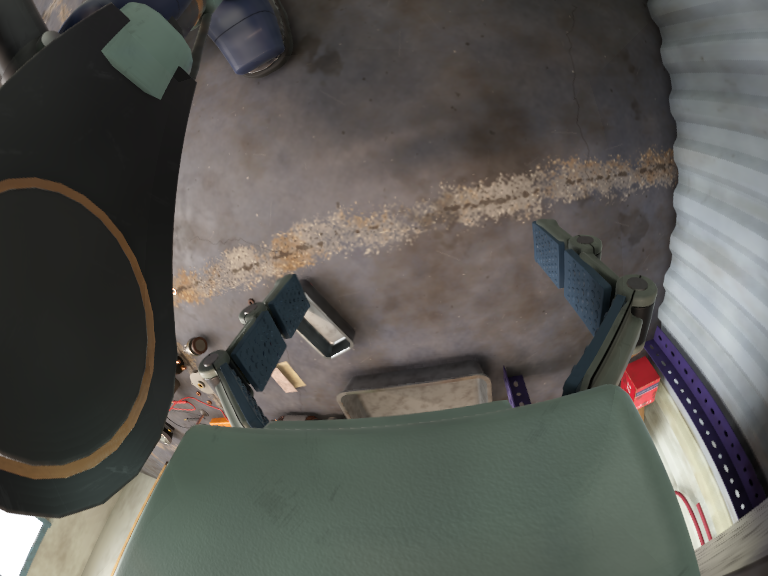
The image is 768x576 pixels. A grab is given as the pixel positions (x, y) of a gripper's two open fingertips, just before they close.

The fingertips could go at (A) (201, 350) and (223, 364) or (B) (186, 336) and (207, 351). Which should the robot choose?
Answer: B

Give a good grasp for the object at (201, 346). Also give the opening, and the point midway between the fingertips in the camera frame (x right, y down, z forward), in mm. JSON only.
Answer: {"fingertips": [[192, 331], [209, 351]], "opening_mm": 56, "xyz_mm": [-383, 113, 550]}

